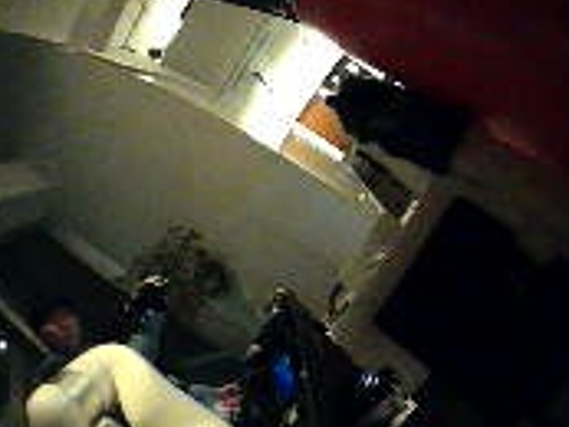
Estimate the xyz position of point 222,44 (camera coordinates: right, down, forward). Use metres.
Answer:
(-1.052, -2.894, 3.802)

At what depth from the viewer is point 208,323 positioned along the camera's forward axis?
2.124 meters

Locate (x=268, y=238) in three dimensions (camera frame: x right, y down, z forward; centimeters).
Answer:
(-12.8, 18.6, 191.5)

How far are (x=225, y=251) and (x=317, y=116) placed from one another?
423.8 centimetres

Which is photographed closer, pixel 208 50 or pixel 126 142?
pixel 126 142

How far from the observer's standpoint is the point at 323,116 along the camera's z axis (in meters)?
5.265

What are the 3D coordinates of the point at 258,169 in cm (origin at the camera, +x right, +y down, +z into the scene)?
(-19.0, -32.6, 181.9)

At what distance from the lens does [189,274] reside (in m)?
2.039

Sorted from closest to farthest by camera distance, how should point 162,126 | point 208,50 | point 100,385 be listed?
point 100,385
point 162,126
point 208,50

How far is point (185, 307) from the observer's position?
2.102 m

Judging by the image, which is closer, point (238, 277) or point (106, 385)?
point (106, 385)

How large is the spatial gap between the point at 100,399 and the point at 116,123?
2204 mm

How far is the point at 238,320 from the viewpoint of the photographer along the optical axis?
209.9cm

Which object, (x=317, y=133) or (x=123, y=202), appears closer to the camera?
(x=123, y=202)

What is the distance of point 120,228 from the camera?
200.4 cm

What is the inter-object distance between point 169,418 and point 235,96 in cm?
482.7

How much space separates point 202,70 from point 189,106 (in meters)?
2.832

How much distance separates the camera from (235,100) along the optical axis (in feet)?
14.322

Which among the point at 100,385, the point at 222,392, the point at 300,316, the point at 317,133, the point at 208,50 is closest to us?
the point at 100,385

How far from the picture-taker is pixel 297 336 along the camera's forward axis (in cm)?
82.5

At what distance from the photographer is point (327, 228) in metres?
1.864

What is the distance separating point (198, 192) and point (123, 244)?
0.924 meters

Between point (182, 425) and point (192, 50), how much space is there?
16.442ft
